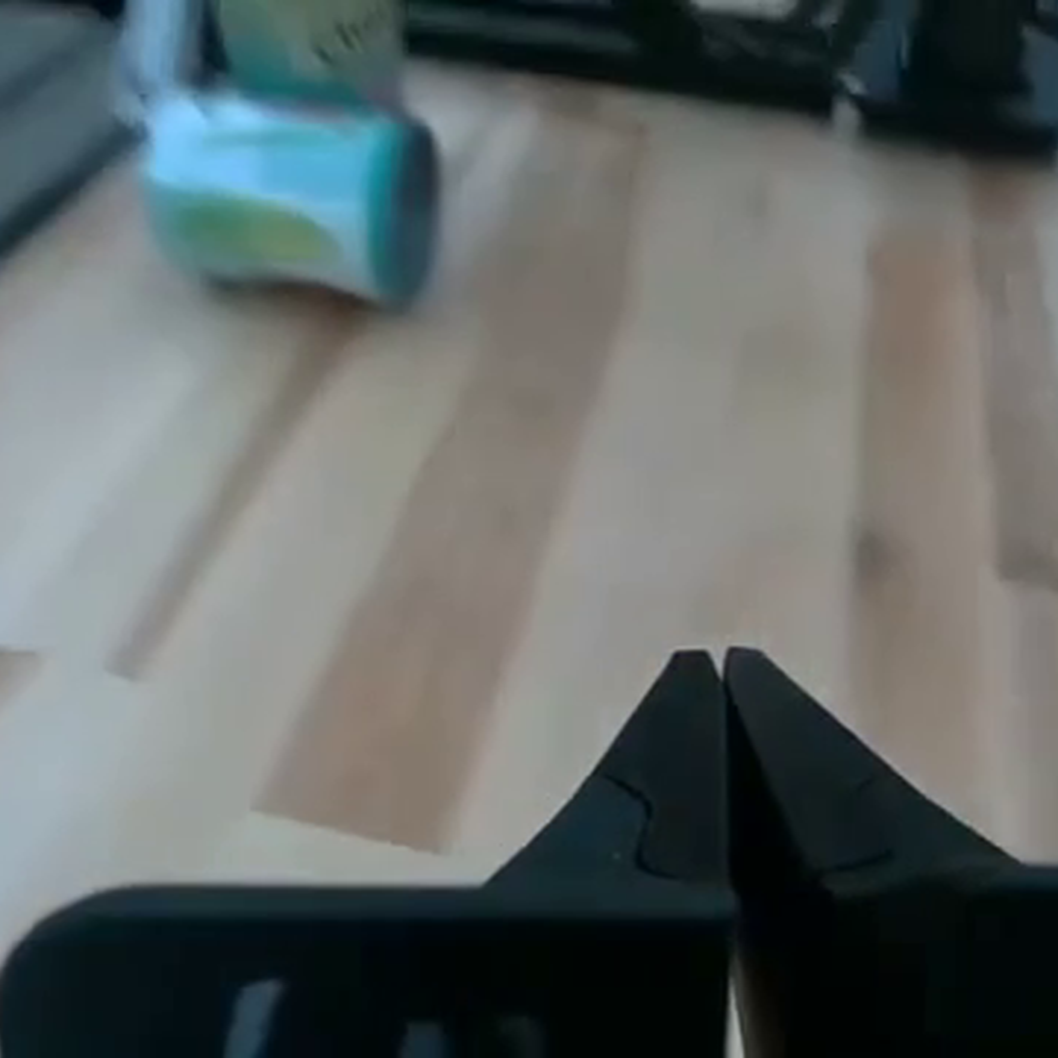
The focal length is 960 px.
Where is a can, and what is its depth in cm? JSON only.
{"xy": [292, 186], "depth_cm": 32.6}
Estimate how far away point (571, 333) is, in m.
0.35
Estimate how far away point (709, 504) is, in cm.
29.6
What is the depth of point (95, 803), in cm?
22.2
